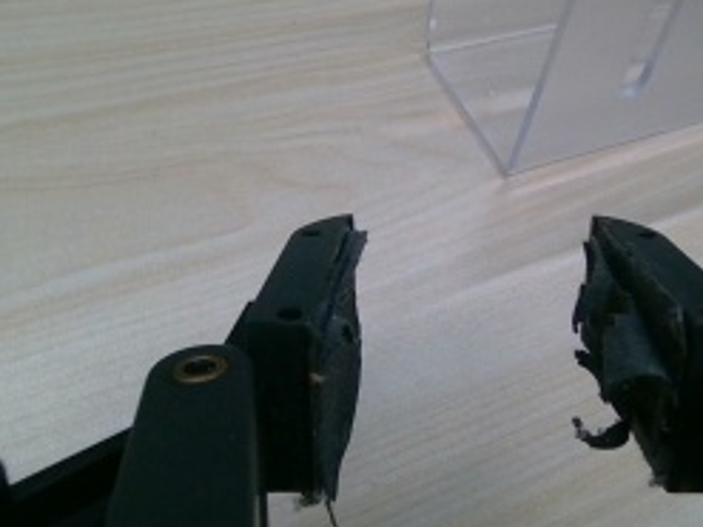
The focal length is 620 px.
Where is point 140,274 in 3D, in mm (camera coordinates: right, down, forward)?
(-56, 3, 174)

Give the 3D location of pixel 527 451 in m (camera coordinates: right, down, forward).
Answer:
(0.044, 0.046, 0.150)

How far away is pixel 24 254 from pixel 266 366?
0.127 m

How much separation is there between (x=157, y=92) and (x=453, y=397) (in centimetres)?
13.9

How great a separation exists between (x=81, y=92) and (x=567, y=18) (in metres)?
0.156

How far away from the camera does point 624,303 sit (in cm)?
8.9

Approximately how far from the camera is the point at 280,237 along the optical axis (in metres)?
0.182

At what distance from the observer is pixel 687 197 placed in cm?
19.6

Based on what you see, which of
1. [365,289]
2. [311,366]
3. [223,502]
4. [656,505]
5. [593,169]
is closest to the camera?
[223,502]

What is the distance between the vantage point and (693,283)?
0.255ft

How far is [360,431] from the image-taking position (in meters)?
0.152

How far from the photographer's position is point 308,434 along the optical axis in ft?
0.258

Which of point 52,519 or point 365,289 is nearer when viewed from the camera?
point 52,519

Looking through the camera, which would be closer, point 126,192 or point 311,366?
point 311,366

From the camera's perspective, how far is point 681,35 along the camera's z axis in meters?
0.163

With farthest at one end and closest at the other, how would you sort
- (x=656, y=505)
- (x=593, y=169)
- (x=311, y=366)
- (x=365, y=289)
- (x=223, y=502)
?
(x=593, y=169)
(x=365, y=289)
(x=656, y=505)
(x=311, y=366)
(x=223, y=502)

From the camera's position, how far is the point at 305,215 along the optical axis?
18.7 centimetres

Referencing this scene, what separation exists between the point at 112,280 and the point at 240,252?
0.111 ft

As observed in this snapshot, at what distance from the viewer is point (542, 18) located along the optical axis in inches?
9.00

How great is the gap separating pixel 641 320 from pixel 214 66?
0.180 m

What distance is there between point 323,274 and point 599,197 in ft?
0.458

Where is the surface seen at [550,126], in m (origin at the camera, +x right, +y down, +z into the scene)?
(0.060, -0.041, 0.180)

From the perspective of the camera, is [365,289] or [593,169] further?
[593,169]
